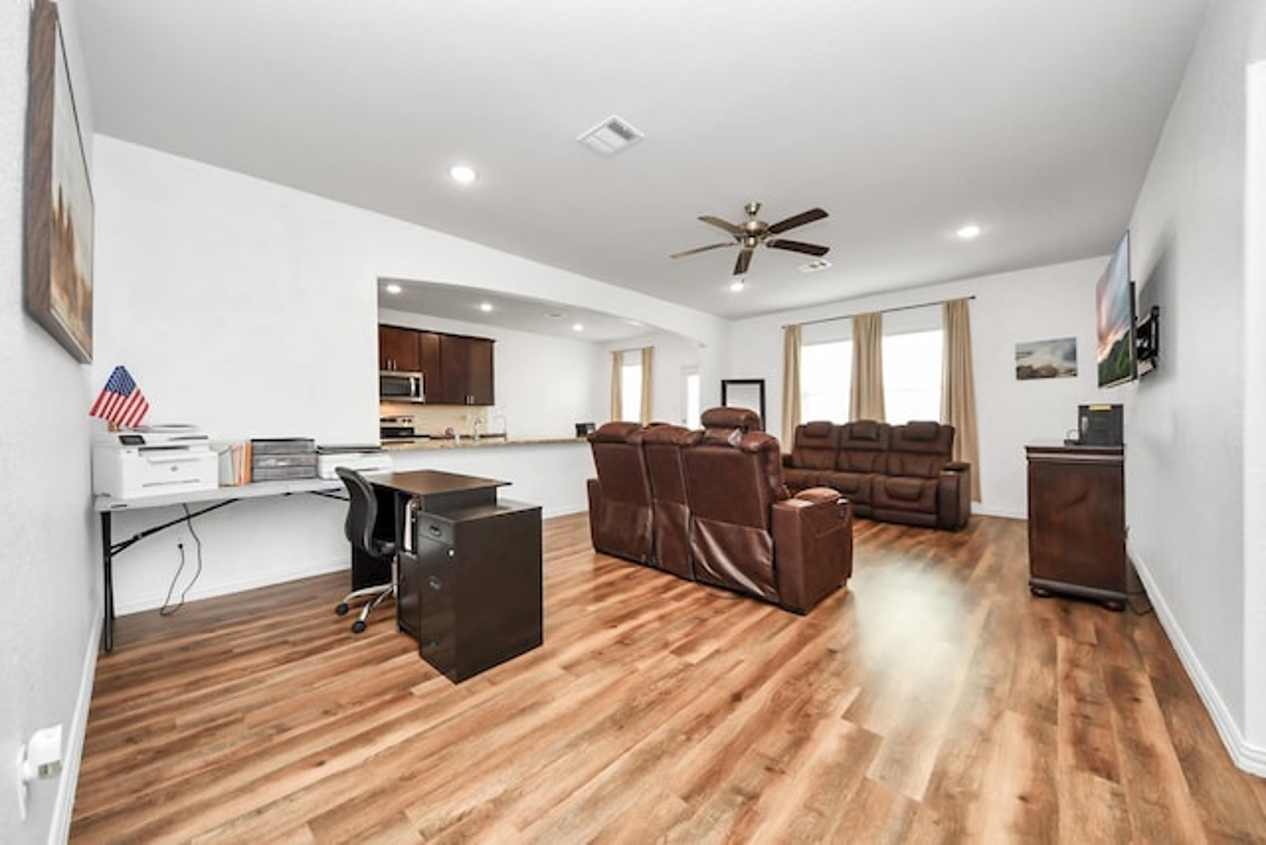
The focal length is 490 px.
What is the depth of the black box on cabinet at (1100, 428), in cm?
311.3
